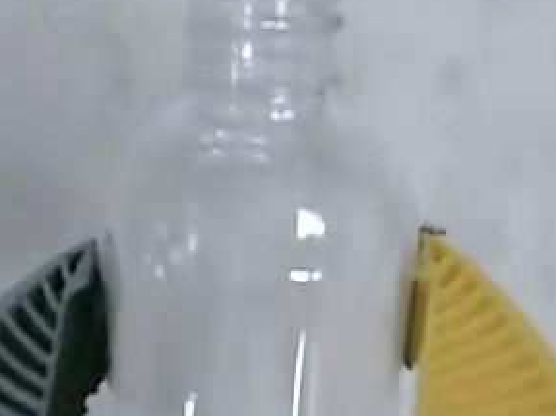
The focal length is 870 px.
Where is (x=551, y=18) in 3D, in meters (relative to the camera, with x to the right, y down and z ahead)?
(0.054, -0.037, 0.174)

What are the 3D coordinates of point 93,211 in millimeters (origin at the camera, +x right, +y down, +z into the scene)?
(-37, 1, 173)

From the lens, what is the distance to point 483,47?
17.4 cm

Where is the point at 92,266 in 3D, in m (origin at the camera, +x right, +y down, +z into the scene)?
(-0.026, 0.008, 0.123)

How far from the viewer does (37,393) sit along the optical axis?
0.325ft

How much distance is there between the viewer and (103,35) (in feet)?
0.568

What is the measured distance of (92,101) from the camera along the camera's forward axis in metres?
0.173

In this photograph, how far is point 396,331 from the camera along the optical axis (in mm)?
120

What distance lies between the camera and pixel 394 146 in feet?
0.570

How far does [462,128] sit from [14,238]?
91mm

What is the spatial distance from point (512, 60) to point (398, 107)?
0.024 metres

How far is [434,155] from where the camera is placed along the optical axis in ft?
0.570

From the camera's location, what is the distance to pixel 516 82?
174mm

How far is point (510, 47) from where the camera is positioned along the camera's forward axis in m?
0.174
